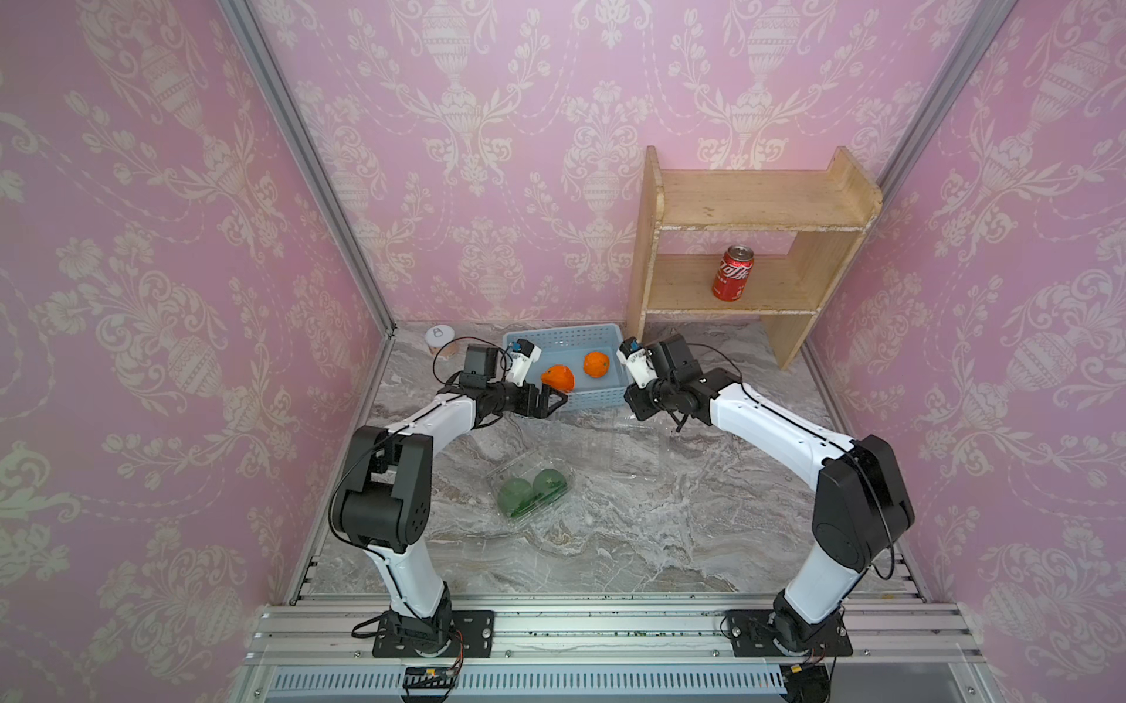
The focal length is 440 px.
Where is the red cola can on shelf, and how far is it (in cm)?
(729, 285), 95.0 cm
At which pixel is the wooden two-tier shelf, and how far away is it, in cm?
(790, 292), 99.8 cm
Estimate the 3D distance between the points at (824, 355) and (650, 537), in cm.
72.5
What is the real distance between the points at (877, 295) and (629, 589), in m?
0.837
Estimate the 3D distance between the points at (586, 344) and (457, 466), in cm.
44.4
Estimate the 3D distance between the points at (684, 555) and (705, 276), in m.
0.616
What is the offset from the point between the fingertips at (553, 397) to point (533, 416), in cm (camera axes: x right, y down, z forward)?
-3.3, 3.0, -9.0
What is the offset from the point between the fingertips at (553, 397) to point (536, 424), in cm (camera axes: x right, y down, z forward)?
-4.4, 7.0, 8.7
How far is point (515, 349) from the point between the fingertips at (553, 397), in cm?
14.2
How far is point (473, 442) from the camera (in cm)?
99.8
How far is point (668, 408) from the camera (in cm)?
75.6
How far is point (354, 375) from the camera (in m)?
1.107
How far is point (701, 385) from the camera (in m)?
0.648
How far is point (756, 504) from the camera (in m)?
0.907
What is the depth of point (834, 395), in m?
1.133
